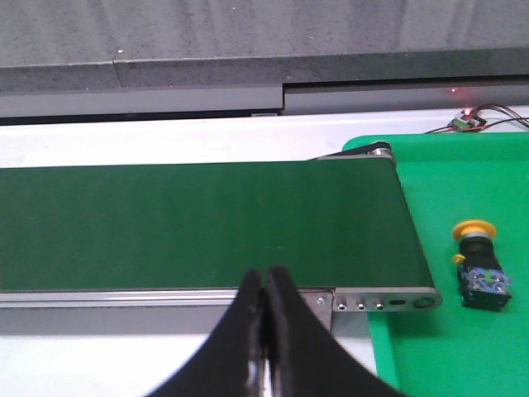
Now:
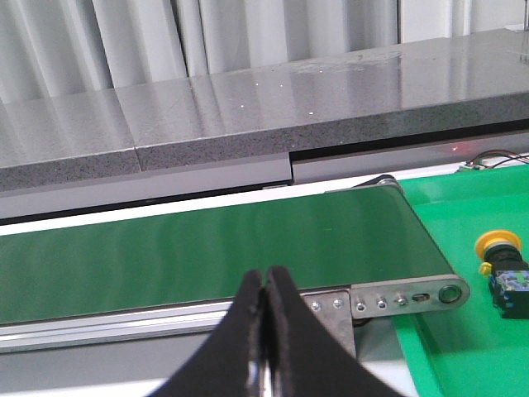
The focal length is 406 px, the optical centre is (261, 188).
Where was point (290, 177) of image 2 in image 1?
[281, 106]
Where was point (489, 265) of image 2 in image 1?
[463, 257]
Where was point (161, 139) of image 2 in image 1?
[143, 52]
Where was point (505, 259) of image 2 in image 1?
[478, 252]
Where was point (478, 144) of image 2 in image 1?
[480, 91]
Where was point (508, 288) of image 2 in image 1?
[475, 286]
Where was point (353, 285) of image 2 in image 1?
[337, 288]
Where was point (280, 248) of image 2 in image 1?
[270, 230]
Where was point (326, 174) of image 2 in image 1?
[319, 107]
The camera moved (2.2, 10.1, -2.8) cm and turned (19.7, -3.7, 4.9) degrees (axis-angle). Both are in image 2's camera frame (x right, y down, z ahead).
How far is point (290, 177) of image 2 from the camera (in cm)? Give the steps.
Match in image 1: (281, 106)
Lens distortion: small
With the camera's turn undone = (281, 106) rotated by (-19.7, 3.7, -4.9) degrees = (306, 244)
Parallax in y = 244 - 177 = 67 px
Pixels from centre = 244 - 188 = 56 px
Depth = (focal length · move down - pixels from centre · move ahead) / parallax = (406 · 10.1 - 56 · (-2.8)) / 67 = (4100.6 - (-156.8)) / 67 = 4257.4 / 67 = 63.5 cm
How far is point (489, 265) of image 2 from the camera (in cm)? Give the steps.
Match in image 1: (463, 257)
Lens distortion: small
With the camera's turn undone = (463, 257) rotated by (-19.7, 3.7, -4.9) degrees = (538, 399)
Parallax in y = 399 - 265 = 134 px
Pixels from centre = 399 - 188 = 211 px
Depth = (focal length · move down - pixels from centre · move ahead) / parallax = (406 · 10.1 - 211 · (-2.8)) / 134 = (4100.6 - (-590.8)) / 134 = 4691.4 / 134 = 35.0 cm
